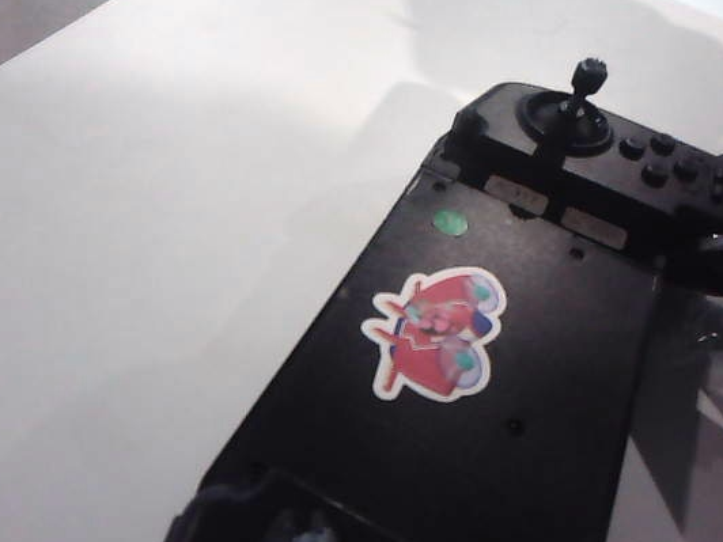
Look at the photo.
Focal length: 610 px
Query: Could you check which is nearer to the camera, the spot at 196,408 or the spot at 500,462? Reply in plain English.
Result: Out of the spot at 196,408 and the spot at 500,462, closest to the camera is the spot at 500,462.
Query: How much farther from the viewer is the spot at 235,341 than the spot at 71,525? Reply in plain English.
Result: Along the optical axis, the spot at 235,341 is offset behind the spot at 71,525 by 0.039 meters.
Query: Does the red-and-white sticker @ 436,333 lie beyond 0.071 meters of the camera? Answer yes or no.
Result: Yes
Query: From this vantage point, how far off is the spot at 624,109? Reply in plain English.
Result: The camera is separated from the spot at 624,109 by 0.302 meters.
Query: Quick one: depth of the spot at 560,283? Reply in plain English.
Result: In camera coordinates, the spot at 560,283 has a depth of 0.176 meters.
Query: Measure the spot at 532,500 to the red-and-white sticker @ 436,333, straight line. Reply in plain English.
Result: Straight-line distance, the spot at 532,500 to the red-and-white sticker @ 436,333: 0.045 meters.
